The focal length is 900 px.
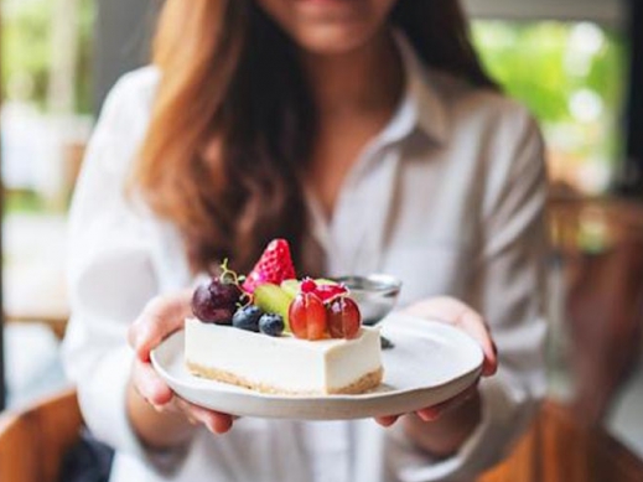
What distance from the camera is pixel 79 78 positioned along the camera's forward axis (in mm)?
2233

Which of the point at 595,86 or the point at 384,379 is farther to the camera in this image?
the point at 595,86

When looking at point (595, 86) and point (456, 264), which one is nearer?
point (456, 264)

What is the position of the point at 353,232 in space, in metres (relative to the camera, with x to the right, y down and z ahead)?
(0.03, -0.01, 0.74)

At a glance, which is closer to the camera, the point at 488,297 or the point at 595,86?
the point at 488,297

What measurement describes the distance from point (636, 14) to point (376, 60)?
270 inches

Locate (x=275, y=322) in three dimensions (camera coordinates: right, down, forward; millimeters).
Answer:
(-26, 46, 512)

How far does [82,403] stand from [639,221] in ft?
11.2

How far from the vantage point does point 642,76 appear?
704 cm

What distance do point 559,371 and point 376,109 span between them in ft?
9.39

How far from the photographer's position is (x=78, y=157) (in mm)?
1624

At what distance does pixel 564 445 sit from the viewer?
1064 mm

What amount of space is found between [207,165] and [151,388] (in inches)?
11.0

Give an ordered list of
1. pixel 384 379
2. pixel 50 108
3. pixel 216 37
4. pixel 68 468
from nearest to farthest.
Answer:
pixel 384 379
pixel 216 37
pixel 68 468
pixel 50 108

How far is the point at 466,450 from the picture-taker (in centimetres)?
72

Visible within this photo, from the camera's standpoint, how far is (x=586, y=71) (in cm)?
715

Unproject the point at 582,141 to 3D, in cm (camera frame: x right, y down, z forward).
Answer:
(203, -77, 702)

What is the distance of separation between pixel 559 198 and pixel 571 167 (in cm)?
248

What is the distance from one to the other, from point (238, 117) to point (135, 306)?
0.18 meters

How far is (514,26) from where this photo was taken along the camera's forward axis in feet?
22.7

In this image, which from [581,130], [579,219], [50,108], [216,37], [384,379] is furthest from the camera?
[581,130]

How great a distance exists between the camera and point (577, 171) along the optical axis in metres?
6.75

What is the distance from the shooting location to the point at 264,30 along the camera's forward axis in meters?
0.73
